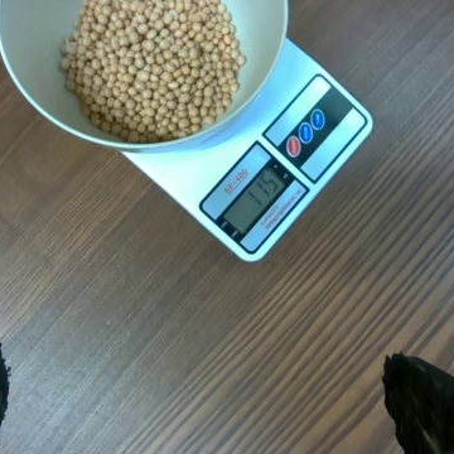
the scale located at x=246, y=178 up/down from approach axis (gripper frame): 2.9cm down
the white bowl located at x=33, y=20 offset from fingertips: 10.7cm left; 7.7cm up; 21.2cm forward
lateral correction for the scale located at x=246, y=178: 3.0cm right
